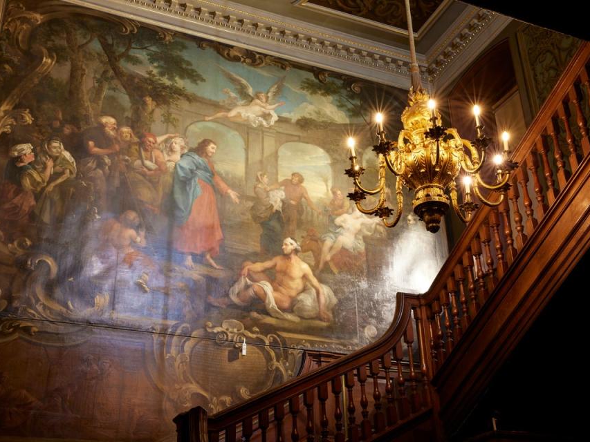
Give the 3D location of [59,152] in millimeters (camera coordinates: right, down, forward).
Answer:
(-2416, -698, 7650)

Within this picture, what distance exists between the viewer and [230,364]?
7.34 metres

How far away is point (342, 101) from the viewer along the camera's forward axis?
968cm

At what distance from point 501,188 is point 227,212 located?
3.49 m

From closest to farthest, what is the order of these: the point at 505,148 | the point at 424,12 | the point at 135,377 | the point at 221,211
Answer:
the point at 505,148 → the point at 135,377 → the point at 221,211 → the point at 424,12

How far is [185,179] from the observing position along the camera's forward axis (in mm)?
8134

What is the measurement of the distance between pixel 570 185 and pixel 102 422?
4.39 metres

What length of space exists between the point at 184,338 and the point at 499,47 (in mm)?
5266

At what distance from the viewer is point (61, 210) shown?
739cm

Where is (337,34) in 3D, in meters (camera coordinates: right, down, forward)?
(0.57, -2.50, 10.03)

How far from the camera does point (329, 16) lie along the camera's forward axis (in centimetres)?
982

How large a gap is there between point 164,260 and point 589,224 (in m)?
4.24

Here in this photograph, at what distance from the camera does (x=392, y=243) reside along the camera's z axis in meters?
8.91

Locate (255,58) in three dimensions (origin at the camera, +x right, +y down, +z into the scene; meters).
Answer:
(-0.50, -2.06, 9.47)

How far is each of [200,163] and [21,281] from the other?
239 centimetres

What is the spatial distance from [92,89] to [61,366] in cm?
315

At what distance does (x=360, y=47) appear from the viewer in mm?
10090

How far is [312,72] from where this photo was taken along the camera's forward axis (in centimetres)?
975

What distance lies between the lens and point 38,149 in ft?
24.8

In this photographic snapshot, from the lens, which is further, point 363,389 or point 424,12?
point 424,12

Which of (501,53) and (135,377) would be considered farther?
(501,53)

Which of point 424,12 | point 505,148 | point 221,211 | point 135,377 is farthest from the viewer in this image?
point 424,12

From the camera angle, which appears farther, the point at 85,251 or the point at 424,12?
the point at 424,12
